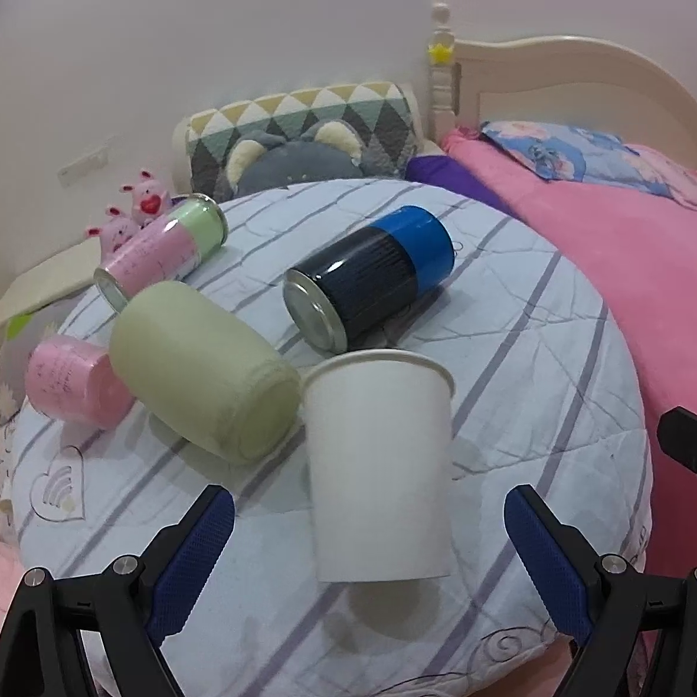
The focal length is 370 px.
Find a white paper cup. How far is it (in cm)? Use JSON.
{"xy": [376, 406], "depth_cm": 13.7}
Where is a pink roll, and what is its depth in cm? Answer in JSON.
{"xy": [71, 382], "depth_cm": 17.7}
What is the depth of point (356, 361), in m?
0.14
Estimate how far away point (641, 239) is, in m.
0.61
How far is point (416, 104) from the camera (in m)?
0.84
